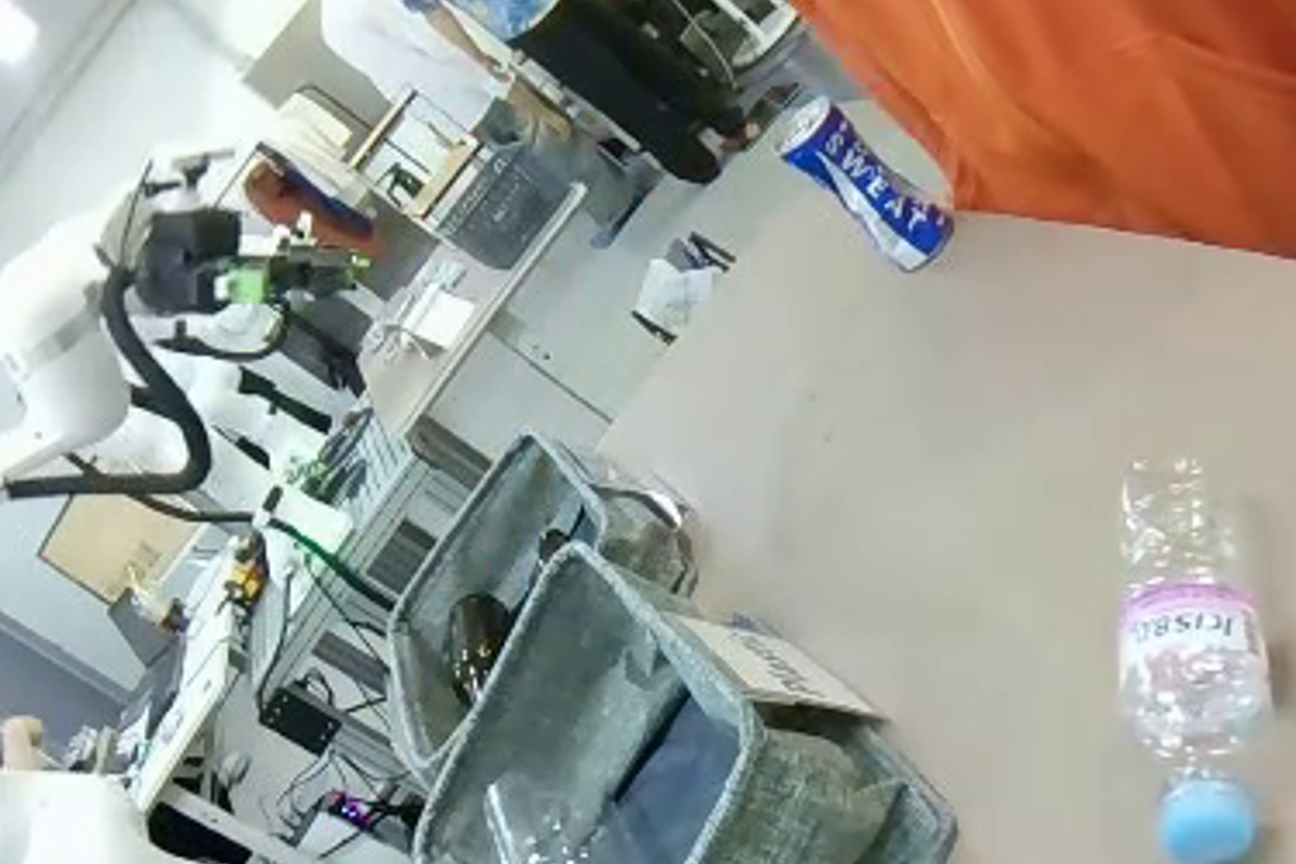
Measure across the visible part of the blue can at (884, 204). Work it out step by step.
Actual size ≈ 14.0 cm
Opposite edges: (792, 116), (939, 257)
Size in the image = √((939 − 792)² + (257 − 116)²) = 204 px
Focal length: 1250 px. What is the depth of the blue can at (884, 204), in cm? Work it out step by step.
Distance = focal length × actual size / size in the image = 1250 × 14.0 / 204 = 85.8 cm
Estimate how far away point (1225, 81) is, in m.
0.62
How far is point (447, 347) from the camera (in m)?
2.40
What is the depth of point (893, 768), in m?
0.57
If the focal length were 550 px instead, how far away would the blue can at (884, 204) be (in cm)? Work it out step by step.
Distance = focal length × actual size / size in the image = 550 × 14.0 / 204 = 37.7 cm
